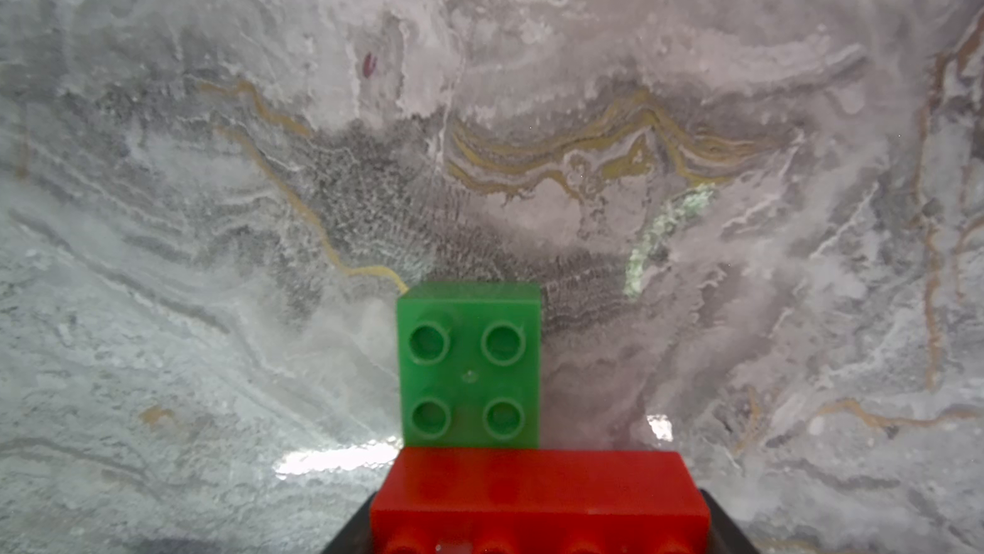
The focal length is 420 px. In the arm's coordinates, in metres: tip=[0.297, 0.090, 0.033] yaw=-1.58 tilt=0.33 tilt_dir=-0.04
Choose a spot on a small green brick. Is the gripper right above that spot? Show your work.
Small green brick: at (468, 326)
Going straight down, the gripper lands at: (536, 514)
Offset right in the image ≈ -0.015 m
Offset up in the image ≈ 0.041 m
Image right, in the arm's axes = (cos(yaw), sin(yaw)) = (cos(-1.58), sin(-1.58)) = (-0.009, -1.000)
Image up, in the arm's axes = (-sin(yaw), cos(yaw)) = (1.000, -0.009)
Move = offset right * image right + offset up * image up = -0.015 * (-0.009, -1.000) + 0.041 * (1.000, -0.009) = (0.041, 0.015) m
Target = tip + move = (0.297, 0.090) + (0.041, 0.015) = (0.338, 0.105) m
Length of the move = sqrt(0.041^2 + 0.015^2) = 0.044 m
Lined up (within 0.02 m)? 0.044 >= 0.02, so no
